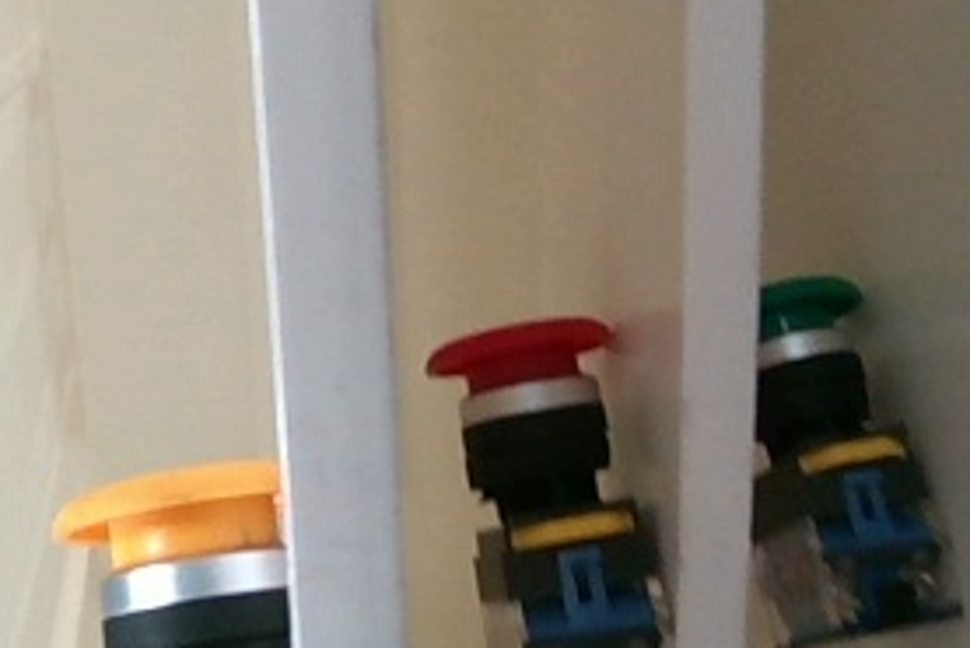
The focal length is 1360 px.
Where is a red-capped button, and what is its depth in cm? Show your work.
Pixel: (527, 352)
Endpoints: (428, 372), (611, 337)
Apparent size = √((611 - 428)² + (372 - 337)²) = 186 px
Physical size ≈ 3.7 cm
Depth = focal length × physical size / apparent size = 1360 × 3.7 / 186 = 27.1 cm
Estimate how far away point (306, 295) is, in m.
0.15
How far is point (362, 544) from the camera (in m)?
0.15
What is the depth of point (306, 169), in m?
0.14
